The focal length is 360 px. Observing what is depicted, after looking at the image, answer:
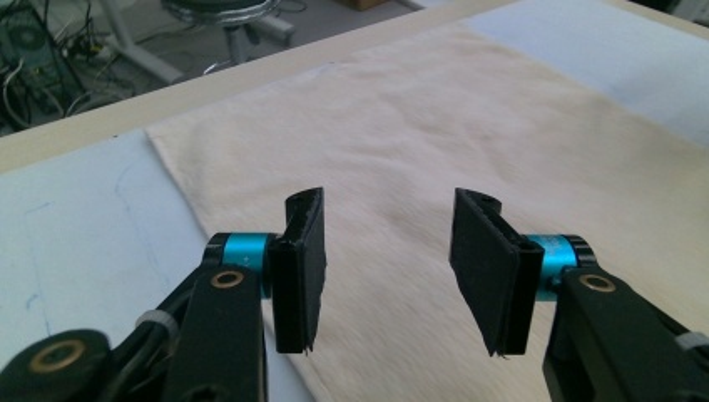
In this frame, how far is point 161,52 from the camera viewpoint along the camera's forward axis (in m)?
1.632

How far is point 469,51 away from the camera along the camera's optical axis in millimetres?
385

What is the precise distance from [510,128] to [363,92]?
0.423ft

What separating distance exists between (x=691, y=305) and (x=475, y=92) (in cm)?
21.9

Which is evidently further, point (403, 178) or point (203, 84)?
point (203, 84)

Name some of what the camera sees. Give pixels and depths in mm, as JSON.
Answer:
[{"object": "towel", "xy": [469, 126], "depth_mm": 298}]

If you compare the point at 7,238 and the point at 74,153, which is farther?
the point at 74,153

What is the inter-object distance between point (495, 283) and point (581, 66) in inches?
15.35

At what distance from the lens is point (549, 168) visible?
26.9 cm

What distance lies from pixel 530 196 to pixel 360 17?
6.405 ft

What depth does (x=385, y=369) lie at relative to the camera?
172mm

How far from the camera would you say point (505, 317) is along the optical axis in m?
0.076

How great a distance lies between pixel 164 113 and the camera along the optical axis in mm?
315

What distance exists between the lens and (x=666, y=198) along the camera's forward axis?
255mm

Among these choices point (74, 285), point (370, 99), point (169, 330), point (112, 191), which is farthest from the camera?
point (370, 99)

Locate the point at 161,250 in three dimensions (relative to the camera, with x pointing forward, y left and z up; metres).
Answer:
(0.212, 0.113, -0.029)

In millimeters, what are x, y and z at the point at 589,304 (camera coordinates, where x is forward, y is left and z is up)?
(63, -41, -18)

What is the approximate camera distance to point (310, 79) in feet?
1.103
